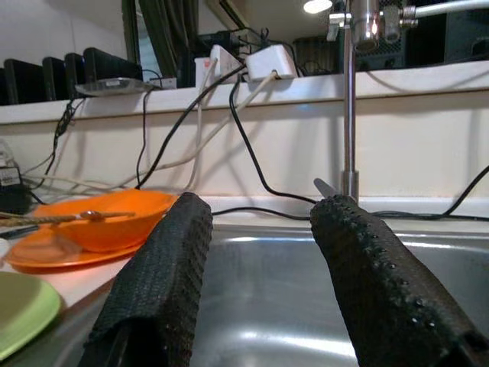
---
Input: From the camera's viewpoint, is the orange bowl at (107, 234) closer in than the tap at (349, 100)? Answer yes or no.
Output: yes
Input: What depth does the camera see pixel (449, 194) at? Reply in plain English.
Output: 48.0 cm.
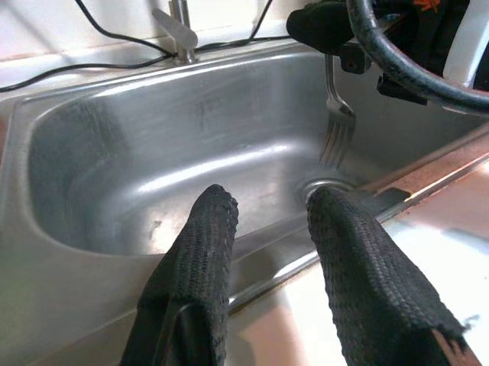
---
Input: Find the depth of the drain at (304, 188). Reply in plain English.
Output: 50.5 cm.
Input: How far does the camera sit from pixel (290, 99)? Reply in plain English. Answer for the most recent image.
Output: It's about 54.3 cm away.
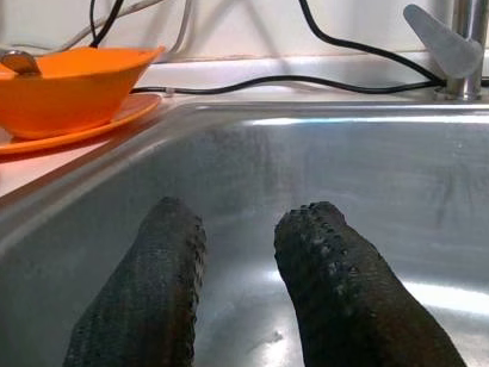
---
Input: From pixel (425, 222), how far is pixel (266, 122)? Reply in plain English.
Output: My estimate is 16.1 cm.
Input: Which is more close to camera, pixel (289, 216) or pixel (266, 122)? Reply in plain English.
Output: That would be pixel (289, 216).
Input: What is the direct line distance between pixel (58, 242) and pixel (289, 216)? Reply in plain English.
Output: Around 20.7 cm, point to point.
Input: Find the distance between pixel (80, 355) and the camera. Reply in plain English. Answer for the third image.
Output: Approximately 6.2 cm.
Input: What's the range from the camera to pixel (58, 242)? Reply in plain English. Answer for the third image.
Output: I'd say 27.1 cm.
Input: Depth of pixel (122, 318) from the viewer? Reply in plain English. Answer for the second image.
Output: 11.2 cm.
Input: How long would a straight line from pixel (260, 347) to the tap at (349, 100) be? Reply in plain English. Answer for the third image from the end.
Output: 38.5 cm
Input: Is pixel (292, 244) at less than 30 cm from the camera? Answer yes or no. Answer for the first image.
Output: no
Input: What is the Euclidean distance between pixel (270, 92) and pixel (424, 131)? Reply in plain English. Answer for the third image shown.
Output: That's roughly 17.2 cm.
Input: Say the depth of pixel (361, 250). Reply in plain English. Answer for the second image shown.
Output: Looks like 6.6 cm.
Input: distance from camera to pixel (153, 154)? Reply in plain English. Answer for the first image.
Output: It's about 60.0 cm away.
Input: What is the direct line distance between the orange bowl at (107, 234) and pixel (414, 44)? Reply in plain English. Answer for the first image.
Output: I'd say 57.0 cm.
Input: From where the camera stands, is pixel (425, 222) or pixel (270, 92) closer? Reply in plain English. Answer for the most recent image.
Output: Pixel (425, 222).
